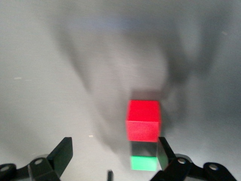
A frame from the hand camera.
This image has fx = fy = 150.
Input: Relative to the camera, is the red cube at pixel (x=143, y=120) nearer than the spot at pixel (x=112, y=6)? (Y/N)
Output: N
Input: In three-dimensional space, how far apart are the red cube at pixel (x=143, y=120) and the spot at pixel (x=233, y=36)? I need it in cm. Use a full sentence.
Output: The direct distance between the red cube at pixel (x=143, y=120) and the spot at pixel (x=233, y=36) works out to 10.9 cm.
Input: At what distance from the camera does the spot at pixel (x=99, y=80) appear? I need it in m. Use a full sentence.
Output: Measured from the camera, the spot at pixel (x=99, y=80) is 0.165 m away.
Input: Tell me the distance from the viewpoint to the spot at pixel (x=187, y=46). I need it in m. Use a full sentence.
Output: The distance between the lens and the spot at pixel (x=187, y=46) is 0.133 m.
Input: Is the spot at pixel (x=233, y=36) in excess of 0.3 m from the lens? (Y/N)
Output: N
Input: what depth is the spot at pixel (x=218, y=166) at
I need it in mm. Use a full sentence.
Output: The spot at pixel (x=218, y=166) sits 94 mm from the camera.
